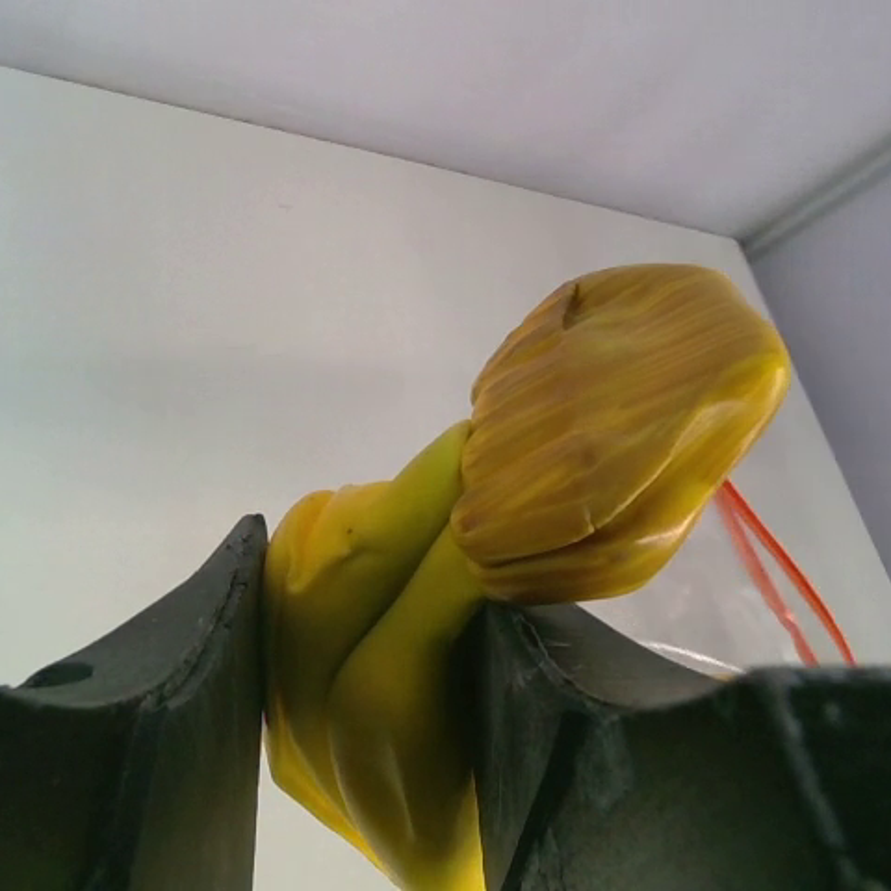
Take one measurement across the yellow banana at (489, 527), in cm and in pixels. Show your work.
True size ≈ 10.2 cm
Edge pixels: (314, 814), (650, 266)
Size in pixels = √((650 - 314)² + (814 - 266)²) = 643 px
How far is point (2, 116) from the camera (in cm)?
40.3
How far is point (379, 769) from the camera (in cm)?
10.5
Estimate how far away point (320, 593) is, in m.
0.11
